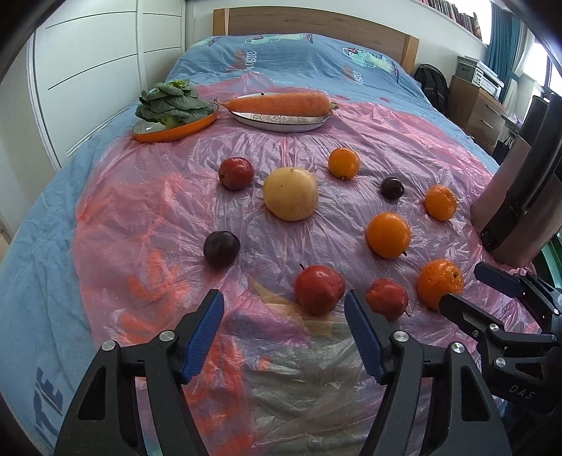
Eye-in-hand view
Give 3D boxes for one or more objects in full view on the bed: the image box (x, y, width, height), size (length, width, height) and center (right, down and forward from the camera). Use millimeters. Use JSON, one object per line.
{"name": "red apple", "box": [295, 265, 51, 51], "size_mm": [31, 28, 19], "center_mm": [24, 42, 136]}

